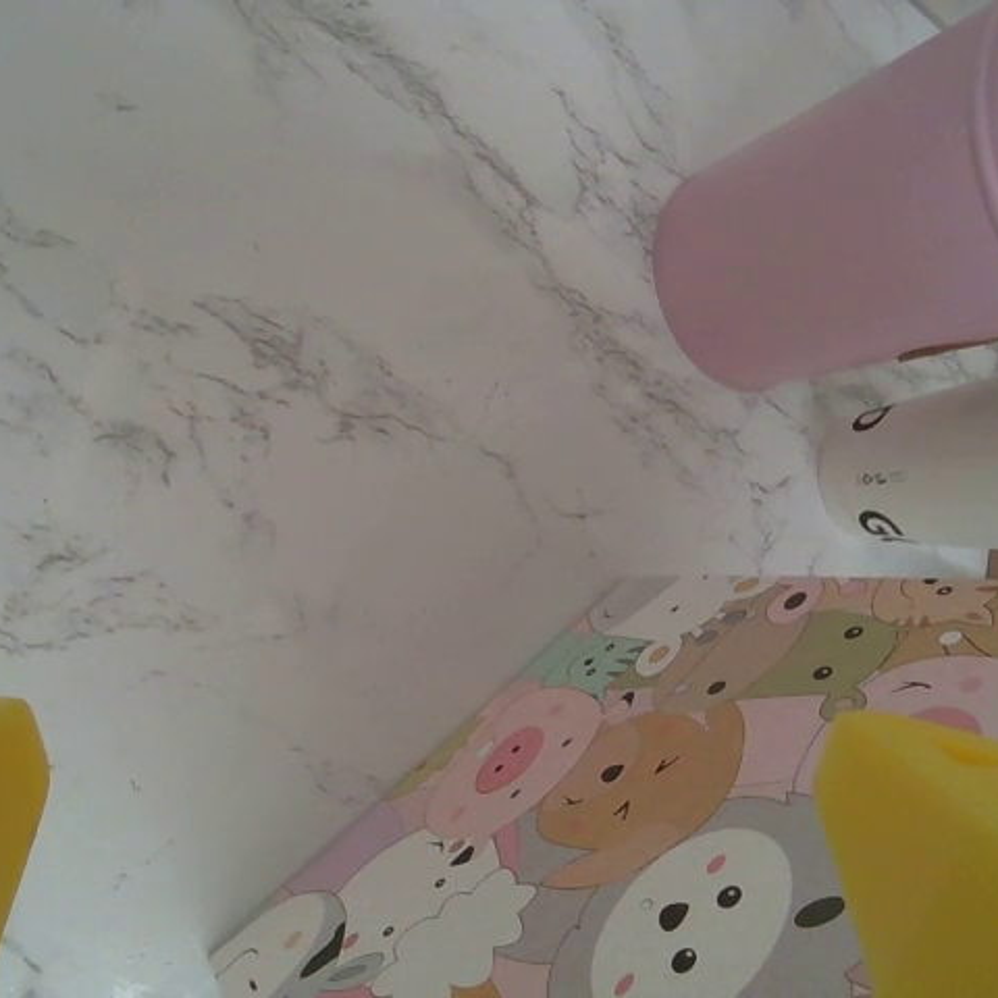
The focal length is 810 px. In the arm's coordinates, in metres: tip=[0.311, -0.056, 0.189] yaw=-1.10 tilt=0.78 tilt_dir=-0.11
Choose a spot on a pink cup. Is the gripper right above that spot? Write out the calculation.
Pink cup: pixel (913, 217)
Going straight down, the gripper lands at: (162, 649)
Gap right in the image ≈ 0.210 m
Gap up in the image ≈ 0.142 m
Image right, in the arm's axes = (cos(yaw), sin(yaw)) = (cos(-1.10), sin(-1.10)) = (0.454, -0.891)
Image up, in the arm's axes = (-sin(yaw), cos(yaw)) = (0.891, 0.454)
Move = gap right · image right + gap up · image up = 0.210 · (0.454, -0.891) + 0.142 · (0.891, 0.454) = (0.222, -0.123) m
Target = tip + move = (0.311, -0.056) + (0.222, -0.123) = (0.533, -0.179) m
Length of the move = √(0.222² + (-0.123)²) = 0.254 m
Lined up (within 0.02 m)? 0.254 ≥ 0.02, so no
